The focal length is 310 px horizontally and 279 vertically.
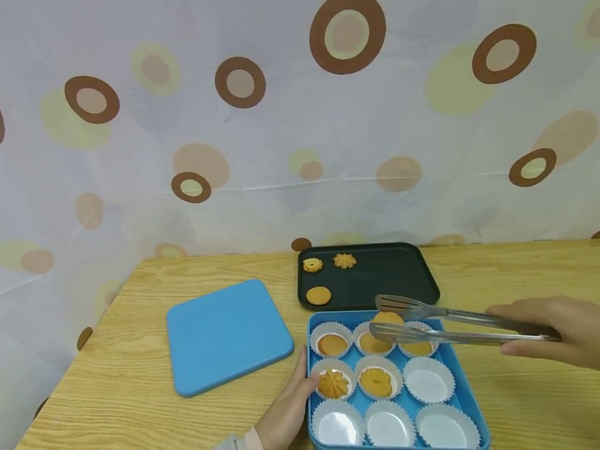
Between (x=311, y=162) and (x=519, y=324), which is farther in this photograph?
(x=311, y=162)

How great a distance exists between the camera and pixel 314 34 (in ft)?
1.348

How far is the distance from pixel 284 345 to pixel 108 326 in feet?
1.086

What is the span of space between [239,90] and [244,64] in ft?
0.125

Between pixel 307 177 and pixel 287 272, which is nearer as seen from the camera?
pixel 307 177

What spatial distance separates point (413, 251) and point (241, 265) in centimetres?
34.7

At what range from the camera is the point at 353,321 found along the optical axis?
47.1cm

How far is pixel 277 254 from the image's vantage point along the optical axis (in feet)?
2.148

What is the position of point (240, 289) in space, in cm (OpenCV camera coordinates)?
(-11.3, 13.4, 57.8)

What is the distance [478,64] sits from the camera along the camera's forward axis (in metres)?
0.432

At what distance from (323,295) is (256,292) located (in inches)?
4.84

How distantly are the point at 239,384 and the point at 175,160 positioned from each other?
1.354 feet

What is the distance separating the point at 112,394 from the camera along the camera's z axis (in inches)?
17.23

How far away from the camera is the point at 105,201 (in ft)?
1.906

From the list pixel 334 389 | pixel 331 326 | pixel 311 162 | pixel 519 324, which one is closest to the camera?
pixel 519 324

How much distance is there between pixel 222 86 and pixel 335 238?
372 mm

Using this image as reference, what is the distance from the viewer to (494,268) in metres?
0.578

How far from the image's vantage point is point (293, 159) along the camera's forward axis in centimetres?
53.1

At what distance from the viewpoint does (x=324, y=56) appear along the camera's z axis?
1.398ft

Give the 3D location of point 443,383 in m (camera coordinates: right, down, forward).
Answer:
(0.186, 0.228, 0.412)

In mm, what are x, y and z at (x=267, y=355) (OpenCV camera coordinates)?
(-50, 217, 464)

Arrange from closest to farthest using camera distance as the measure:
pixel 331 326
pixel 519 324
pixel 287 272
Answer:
pixel 519 324 → pixel 331 326 → pixel 287 272
